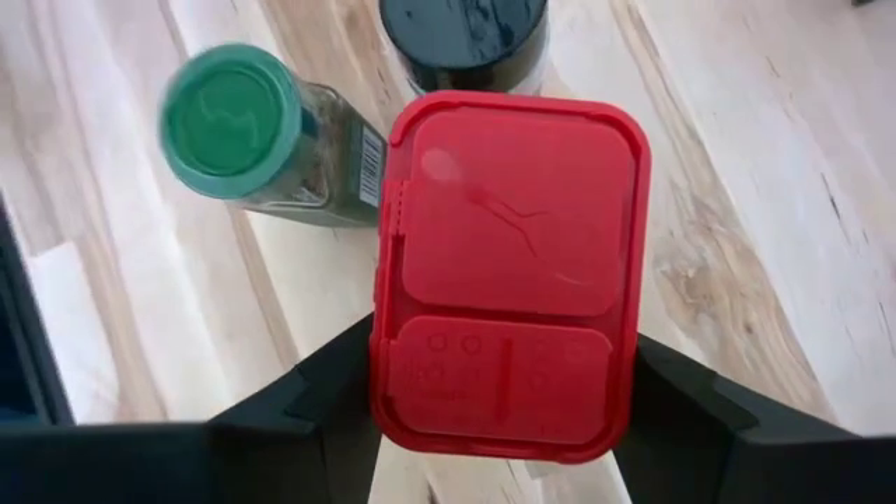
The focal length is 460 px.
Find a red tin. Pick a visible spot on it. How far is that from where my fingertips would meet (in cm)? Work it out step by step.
Where the fingertips would meet: at (493, 331), depth ≈ 10.9 cm
Red tin: at (507, 275), depth ≈ 7.9 cm
Forward = object depth - fingertip depth = 7.9 - 10.9 = -3.0 cm
Right of the fingertips ≈ 0.0 cm
Down from the fingertips ≈ -1.5 cm
Total distance = √(forward² + right² + down²) = √((-3.0)² + 0.0² + (-1.5)²) = 3.4 cm
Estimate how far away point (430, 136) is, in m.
0.081
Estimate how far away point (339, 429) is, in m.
0.066
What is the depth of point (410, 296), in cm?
8.0
